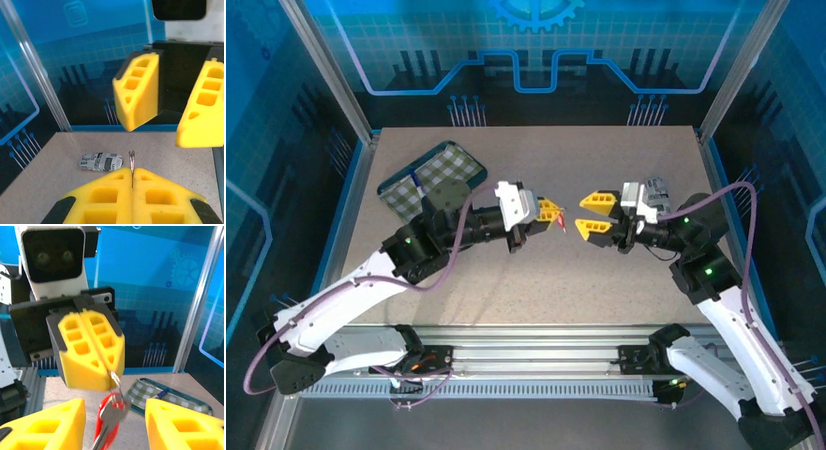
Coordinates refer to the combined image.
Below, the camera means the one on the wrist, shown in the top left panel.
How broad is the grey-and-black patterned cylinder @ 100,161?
~2.5 inches
